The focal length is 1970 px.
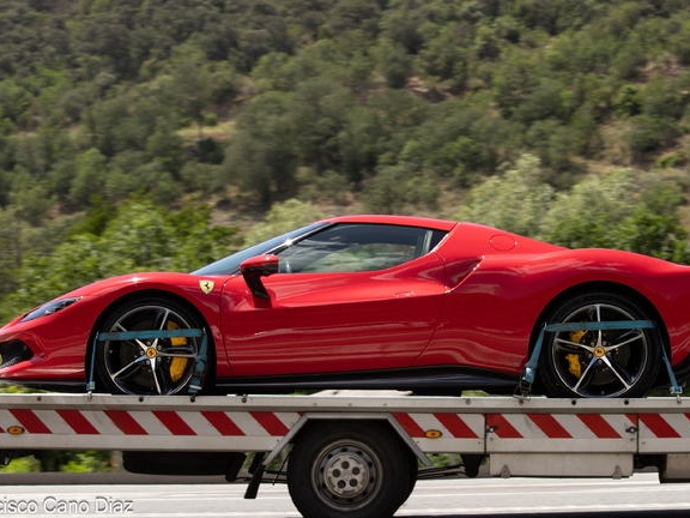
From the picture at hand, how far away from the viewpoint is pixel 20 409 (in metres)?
11.0

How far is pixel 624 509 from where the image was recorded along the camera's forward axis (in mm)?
13831

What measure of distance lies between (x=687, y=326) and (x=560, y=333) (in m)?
0.71

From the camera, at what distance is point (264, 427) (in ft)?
35.9

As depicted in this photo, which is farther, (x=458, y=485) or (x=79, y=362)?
(x=458, y=485)

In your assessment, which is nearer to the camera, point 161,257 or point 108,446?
point 108,446

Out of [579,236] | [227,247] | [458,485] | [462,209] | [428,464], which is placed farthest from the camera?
[462,209]

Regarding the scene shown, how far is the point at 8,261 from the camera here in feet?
190

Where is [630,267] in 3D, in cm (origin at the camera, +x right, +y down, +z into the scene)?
(161, 5, 1113)

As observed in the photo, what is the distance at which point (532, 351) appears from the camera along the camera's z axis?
36.7ft

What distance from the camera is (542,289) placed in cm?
1111

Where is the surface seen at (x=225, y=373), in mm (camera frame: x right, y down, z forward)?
(-687, 660, 11358)

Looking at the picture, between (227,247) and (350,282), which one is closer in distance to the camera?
(350,282)

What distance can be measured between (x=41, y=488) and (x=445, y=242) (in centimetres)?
652

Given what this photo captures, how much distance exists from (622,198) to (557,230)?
40.0 metres

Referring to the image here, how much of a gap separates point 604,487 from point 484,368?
5.47 meters

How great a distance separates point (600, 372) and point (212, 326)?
223 cm

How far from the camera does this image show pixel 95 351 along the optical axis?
1131 centimetres

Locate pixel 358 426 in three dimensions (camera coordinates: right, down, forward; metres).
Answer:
(0.08, 0.94, 11.04)

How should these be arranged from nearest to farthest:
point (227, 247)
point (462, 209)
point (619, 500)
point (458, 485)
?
point (619, 500)
point (458, 485)
point (227, 247)
point (462, 209)

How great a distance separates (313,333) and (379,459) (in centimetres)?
80

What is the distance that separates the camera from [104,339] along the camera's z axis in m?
11.3

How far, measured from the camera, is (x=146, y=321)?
37.7 ft
